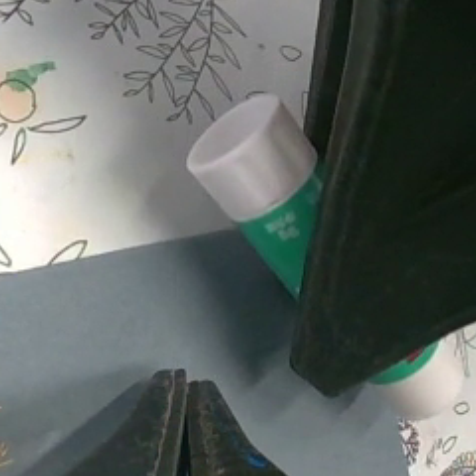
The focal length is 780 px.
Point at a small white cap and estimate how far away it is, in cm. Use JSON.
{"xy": [254, 159], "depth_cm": 12.8}
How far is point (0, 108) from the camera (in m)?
0.142
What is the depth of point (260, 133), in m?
0.128
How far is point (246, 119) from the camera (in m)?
0.133
